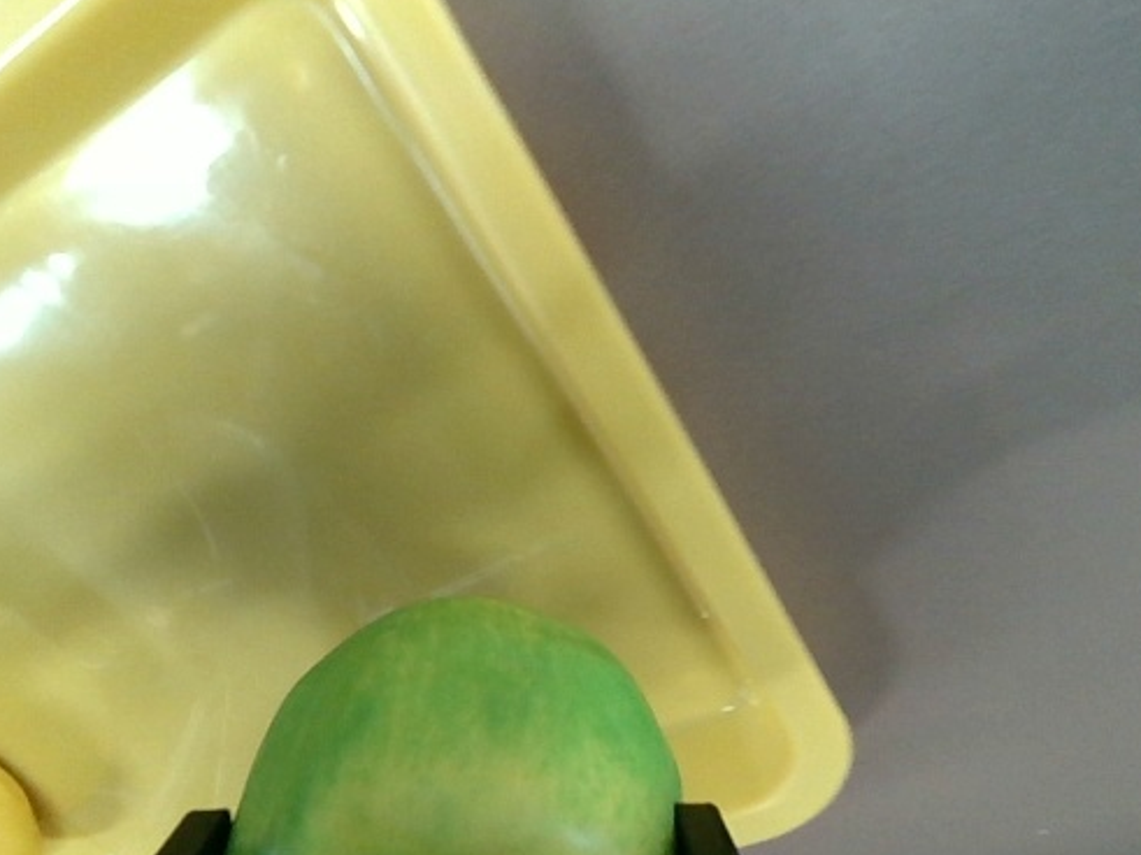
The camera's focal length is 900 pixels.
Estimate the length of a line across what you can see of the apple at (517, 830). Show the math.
Actual span ≈ 6.6 cm
Edges: (233, 830), (675, 830)
Apparent span = 675 − 233 = 442 px
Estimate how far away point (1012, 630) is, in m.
0.241
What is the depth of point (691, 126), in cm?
18.0
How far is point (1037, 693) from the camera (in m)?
0.252
